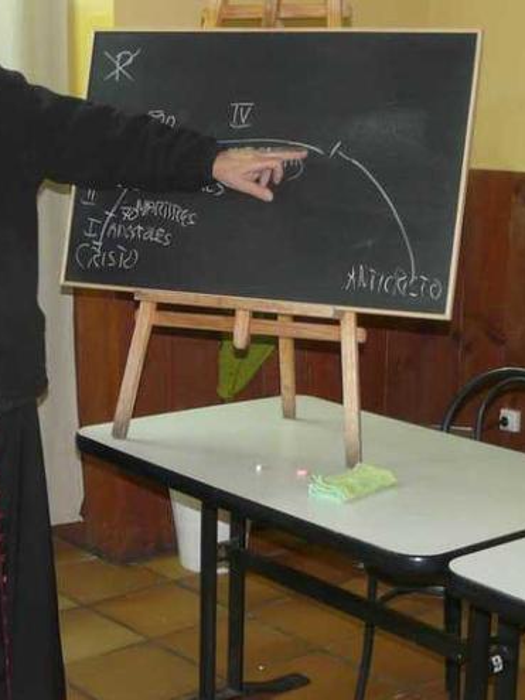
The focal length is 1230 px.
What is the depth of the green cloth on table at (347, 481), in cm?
228.5
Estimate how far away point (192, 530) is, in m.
3.80
